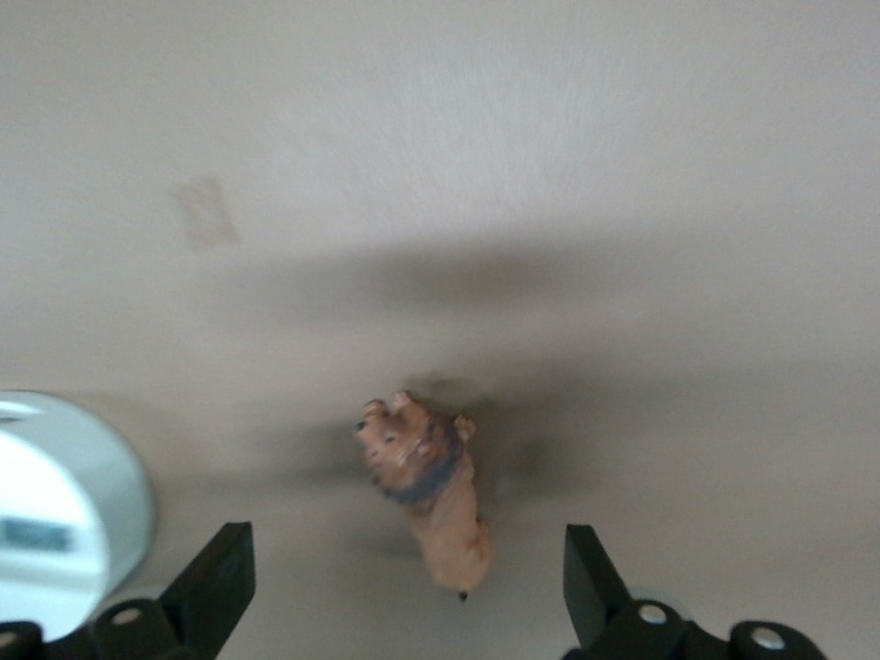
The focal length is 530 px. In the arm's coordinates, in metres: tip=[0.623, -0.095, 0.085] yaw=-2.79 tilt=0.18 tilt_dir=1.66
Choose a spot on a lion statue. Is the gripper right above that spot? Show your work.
Lion statue: at (428, 490)
Going straight down, the gripper lands at: (418, 495)
Gap right in the picture ≈ 0.004 m
Gap up in the picture ≈ 0.001 m
Picture right, in the arm's axes = (cos(yaw), sin(yaw)) = (cos(-2.79), sin(-2.79)) = (-0.939, -0.344)
Picture up, in the arm's axes = (-sin(yaw), cos(yaw)) = (0.344, -0.939)
Move = gap right × picture right + gap up × picture up = 0.004 × (-0.939, -0.344) + 0.001 × (0.344, -0.939) = (-0.003, -0.002) m
Goal = tip + move = (0.623, -0.095) + (-0.003, -0.002) = (0.620, -0.097) m
Distance to move = √((-0.003)² + (-0.002)²) = 0.004 m
Lined up (within 0.02 m)? 0.004 < 0.02, so yes
